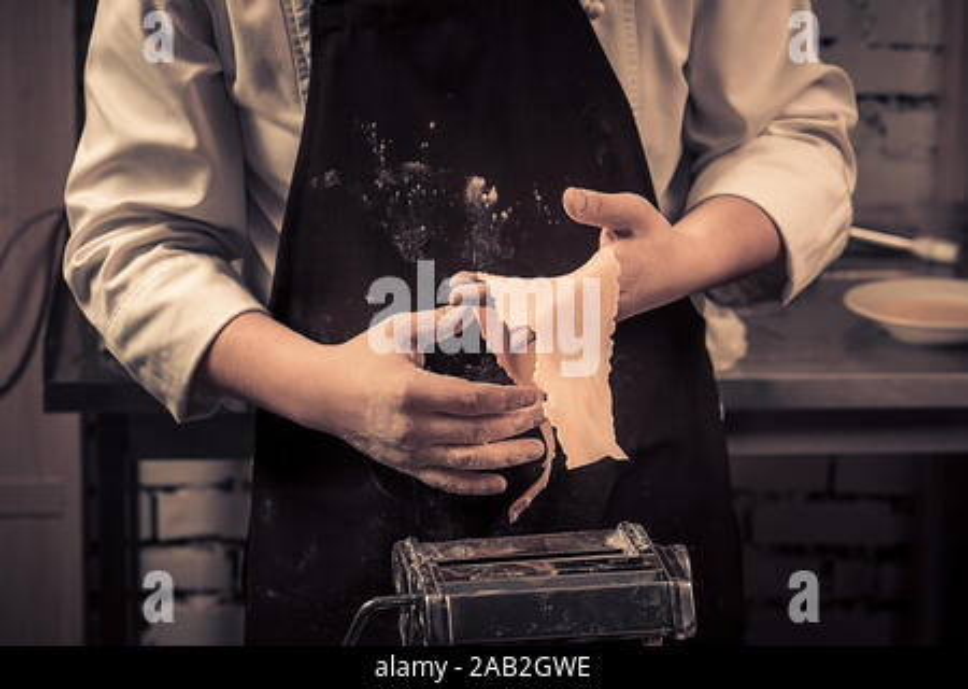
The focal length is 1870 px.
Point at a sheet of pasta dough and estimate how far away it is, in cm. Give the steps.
Location: (553, 360)
Edges: (549, 278), (590, 463)
Apparent span = √((590 - 549)² + (463 - 278)²) = 189 px
Actual span ≈ 13.7 cm
Depth = focal length · actual span / apparent span = 1870 · 13.7 / 189 = 135.6 cm
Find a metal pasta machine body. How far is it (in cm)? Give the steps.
Location: (541, 588)
Edges: (360, 610), (691, 584)
Apparent span = √((691 - 360)² + (610 - 584)²) = 332 px
Actual span ≈ 21.0 cm
Depth = focal length · actual span / apparent span = 1870 · 21.0 / 332 = 118.3 cm
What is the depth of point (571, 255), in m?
1.353
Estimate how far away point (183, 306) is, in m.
1.319
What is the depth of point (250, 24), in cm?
131.7
